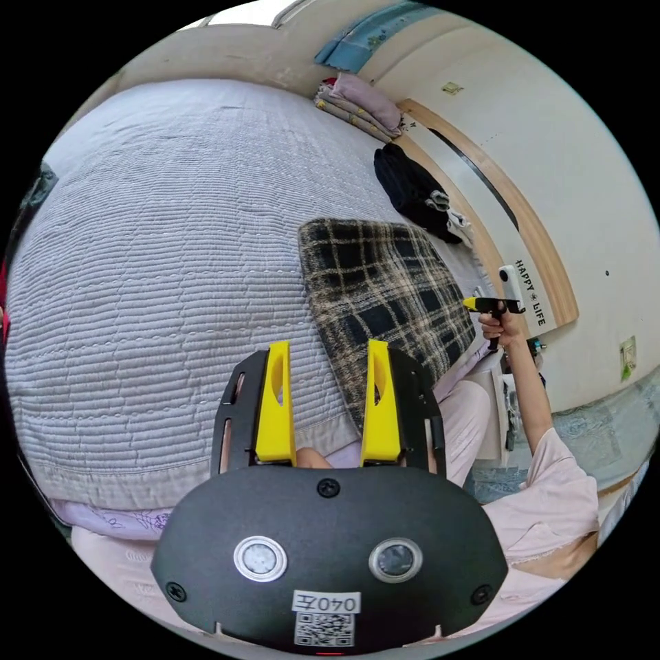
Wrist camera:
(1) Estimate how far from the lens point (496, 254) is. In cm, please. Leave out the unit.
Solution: 87.2
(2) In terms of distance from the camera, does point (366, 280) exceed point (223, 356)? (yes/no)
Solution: yes
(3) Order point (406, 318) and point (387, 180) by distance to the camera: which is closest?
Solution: point (406, 318)
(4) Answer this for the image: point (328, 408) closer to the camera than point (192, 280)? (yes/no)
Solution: no
